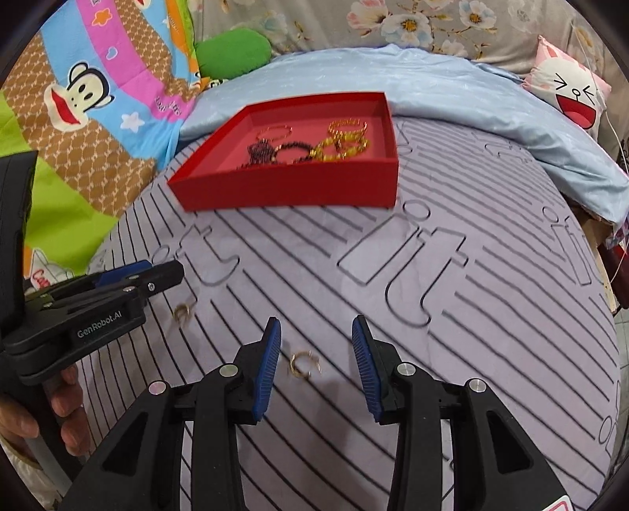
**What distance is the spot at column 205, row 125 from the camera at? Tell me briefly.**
Estimated at 0.395 meters.

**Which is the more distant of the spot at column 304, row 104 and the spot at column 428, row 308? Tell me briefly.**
It would be the spot at column 304, row 104.

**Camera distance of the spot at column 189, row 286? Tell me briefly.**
Roughly 0.195 meters.

